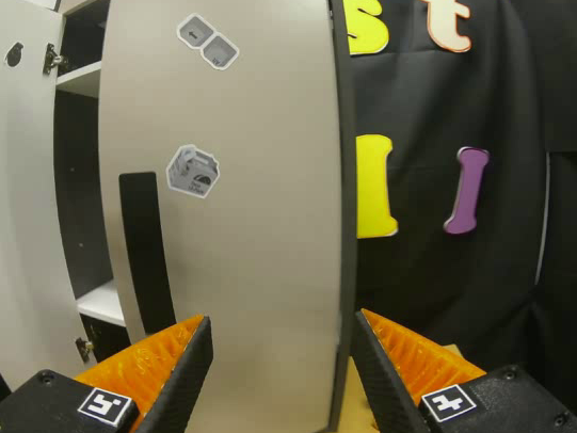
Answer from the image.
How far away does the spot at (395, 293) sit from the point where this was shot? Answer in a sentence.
Measured from the camera, the spot at (395, 293) is 37 in away.
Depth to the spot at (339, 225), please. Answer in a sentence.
The spot at (339, 225) appears at a camera distance of 15 in.
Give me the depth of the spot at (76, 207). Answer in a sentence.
From the lens, the spot at (76, 207) is about 21 in away.
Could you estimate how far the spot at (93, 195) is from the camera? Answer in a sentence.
The distance from the camera to the spot at (93, 195) comes out to 23 in.
